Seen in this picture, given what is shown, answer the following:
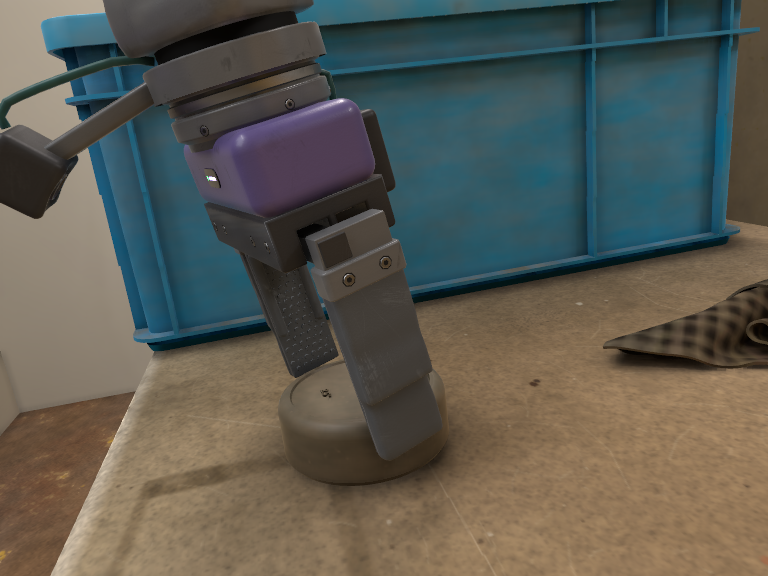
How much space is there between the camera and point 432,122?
1.548ft

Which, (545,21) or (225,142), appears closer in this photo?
(225,142)

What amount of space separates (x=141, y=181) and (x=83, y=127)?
0.697 ft

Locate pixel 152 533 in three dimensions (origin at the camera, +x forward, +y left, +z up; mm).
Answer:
(245, 95, -101)

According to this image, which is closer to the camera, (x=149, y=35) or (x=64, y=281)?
(x=149, y=35)

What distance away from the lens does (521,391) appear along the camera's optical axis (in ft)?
1.08

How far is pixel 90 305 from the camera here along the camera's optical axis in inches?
87.43

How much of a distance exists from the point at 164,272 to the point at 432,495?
0.28 metres

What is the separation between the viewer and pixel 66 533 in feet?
4.92

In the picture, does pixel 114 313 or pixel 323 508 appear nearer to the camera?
pixel 323 508

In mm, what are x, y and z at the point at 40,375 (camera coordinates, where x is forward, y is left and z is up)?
(2245, 1296, -330)

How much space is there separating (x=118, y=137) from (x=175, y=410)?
200 millimetres

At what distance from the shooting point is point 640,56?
0.50m

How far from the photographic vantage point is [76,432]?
204.3 centimetres

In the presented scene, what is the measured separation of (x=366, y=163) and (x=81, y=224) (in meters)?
2.22

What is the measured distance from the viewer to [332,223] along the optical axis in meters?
0.21

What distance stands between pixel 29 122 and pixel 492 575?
2.31 m

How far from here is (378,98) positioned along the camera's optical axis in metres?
0.46

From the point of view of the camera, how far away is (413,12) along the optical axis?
432mm

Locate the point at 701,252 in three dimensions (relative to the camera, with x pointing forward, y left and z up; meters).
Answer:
(0.554, -0.296, 0.033)

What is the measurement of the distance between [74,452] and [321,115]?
2.04 m

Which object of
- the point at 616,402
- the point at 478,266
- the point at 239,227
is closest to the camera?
the point at 239,227

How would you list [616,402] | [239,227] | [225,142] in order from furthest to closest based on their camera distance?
[616,402] → [239,227] → [225,142]
